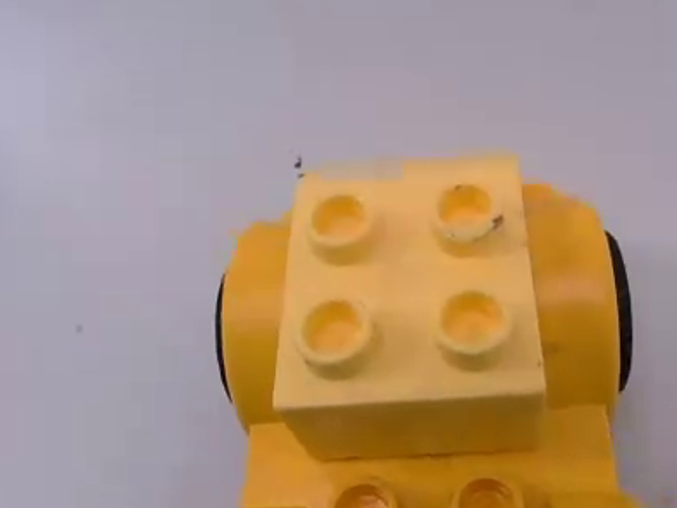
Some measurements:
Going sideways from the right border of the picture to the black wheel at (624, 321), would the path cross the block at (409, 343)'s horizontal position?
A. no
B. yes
A
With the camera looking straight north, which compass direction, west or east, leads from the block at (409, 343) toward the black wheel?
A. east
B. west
A
